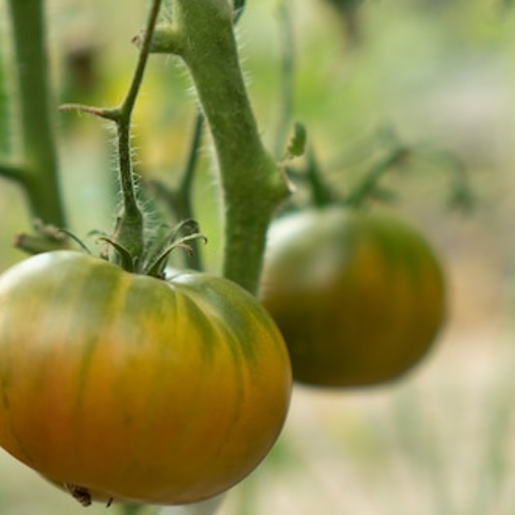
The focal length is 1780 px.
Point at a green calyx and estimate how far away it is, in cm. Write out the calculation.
Pixel: (115, 246)
Edges: (14, 241), (205, 241)
Apparent size = 205 − 14 = 191 px
Real size ≈ 4.7 cm
Distance = focal length × real size ÷ apparent size = 1780 × 4.7 ÷ 191 = 43.8 cm
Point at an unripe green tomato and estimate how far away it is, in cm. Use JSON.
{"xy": [127, 379], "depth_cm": 40.3}
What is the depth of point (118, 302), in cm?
41.0
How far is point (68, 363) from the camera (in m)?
0.404
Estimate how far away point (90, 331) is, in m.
0.405
